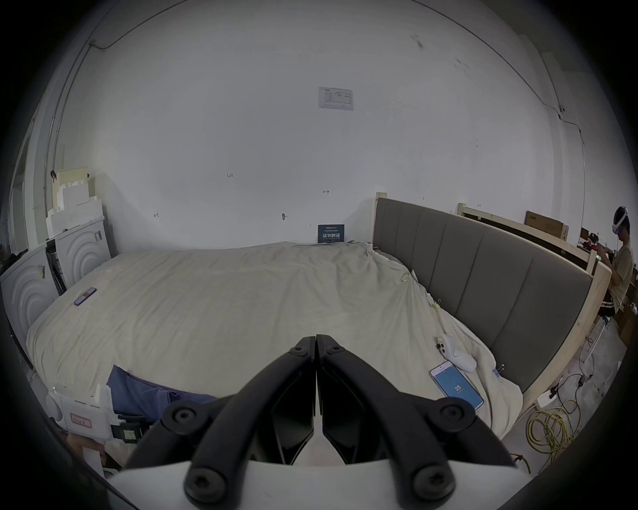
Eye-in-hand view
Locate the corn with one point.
The camera can't see the corn from here.
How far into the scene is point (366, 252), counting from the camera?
~98.4 centimeters.
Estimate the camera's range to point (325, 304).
~58.6 centimeters.
